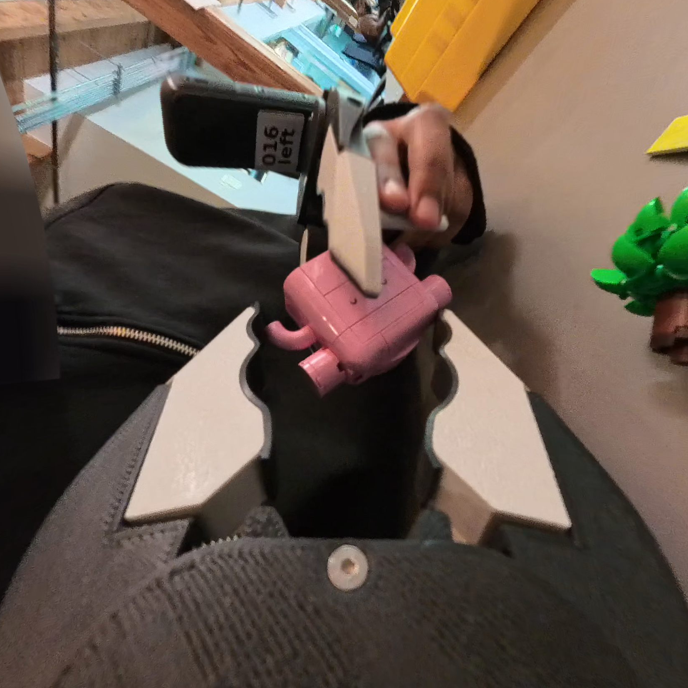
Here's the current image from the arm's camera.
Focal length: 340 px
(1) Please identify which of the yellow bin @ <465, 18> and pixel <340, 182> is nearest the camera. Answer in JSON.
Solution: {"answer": "pixel <340, 182>"}
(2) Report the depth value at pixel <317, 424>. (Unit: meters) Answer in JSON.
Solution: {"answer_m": 0.20}
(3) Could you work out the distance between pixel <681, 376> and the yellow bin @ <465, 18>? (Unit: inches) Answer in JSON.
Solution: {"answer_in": 16}
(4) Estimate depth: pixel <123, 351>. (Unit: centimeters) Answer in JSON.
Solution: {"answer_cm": 19}
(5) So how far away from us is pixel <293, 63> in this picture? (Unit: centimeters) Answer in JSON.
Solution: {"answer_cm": 468}
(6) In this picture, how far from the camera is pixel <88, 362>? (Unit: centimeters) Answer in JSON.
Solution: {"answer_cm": 19}
